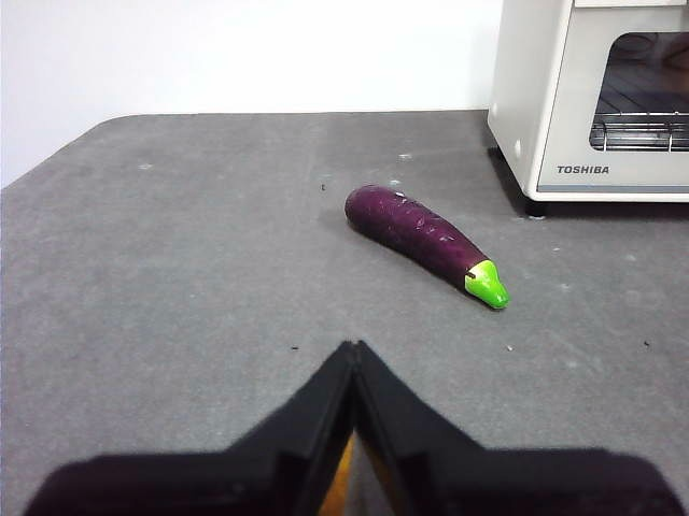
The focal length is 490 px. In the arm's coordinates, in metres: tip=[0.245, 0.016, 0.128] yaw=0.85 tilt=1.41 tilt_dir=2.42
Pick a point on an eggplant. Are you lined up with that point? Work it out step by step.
Eggplant: pixel (425, 242)
Where the gripper would land if lowered vertically: below the image
Offset right in the image: about 0.053 m
Offset up in the image: about 0.226 m
Image right, in the arm's axes = (cos(yaw), sin(yaw)) = (cos(0.85), sin(0.85)) = (0.660, 0.751)
Image up, in the arm's axes = (-sin(yaw), cos(yaw)) = (-0.751, 0.660)
Move = offset right * image right + offset up * image up = 0.053 * (0.660, 0.751) + 0.226 * (-0.751, 0.660) = (-0.135, 0.189) m
Target = tip + move = (0.245, 0.016) + (-0.135, 0.189) = (0.110, 0.205) m
Length of the move = sqrt((-0.135)^2 + 0.189^2) = 0.232 m
Lined up (within 0.02 m)? 0.232 >= 0.02, so no
